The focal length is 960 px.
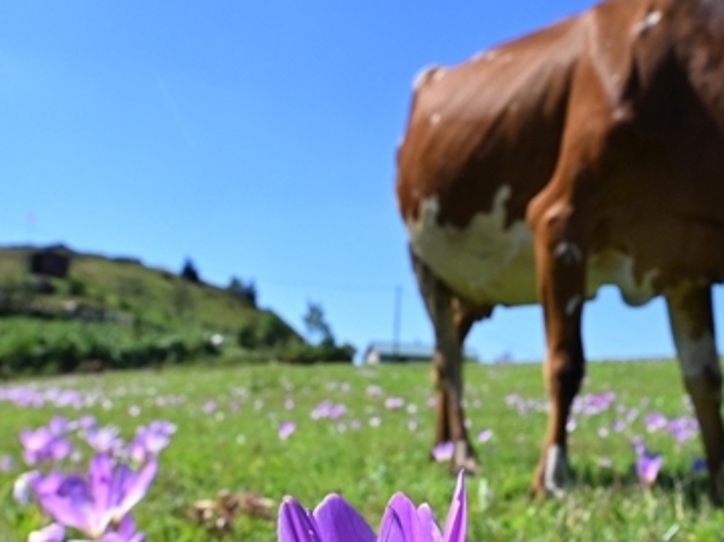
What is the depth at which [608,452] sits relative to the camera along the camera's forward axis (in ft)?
22.9

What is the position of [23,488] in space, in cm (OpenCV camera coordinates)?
(-65, 43, 195)

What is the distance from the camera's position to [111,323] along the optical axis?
4685cm

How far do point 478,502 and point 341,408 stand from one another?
15.5 feet

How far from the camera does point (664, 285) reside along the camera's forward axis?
202 inches

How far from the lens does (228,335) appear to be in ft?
84.7

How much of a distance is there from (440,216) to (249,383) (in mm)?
6158

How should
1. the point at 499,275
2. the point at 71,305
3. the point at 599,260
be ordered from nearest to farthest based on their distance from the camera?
the point at 599,260
the point at 499,275
the point at 71,305

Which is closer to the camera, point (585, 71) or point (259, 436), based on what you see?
point (585, 71)

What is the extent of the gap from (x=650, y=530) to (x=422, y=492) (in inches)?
59.8

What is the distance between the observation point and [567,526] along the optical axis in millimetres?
3252

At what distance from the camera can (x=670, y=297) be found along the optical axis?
17.0ft

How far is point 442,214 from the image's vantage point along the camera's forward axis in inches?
272

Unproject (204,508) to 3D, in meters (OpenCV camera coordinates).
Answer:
(-0.53, 0.85, 3.40)

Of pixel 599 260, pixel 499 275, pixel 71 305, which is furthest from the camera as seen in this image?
pixel 71 305

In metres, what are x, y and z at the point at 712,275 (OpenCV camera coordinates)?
(1.91, 0.02, 5.02)

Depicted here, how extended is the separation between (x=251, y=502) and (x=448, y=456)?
2.02 m

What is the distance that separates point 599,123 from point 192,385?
9.32m

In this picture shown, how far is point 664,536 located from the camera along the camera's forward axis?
2.98 meters

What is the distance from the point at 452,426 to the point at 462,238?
1325 mm

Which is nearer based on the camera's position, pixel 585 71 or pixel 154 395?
pixel 585 71

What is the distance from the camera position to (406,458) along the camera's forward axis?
6.13 meters
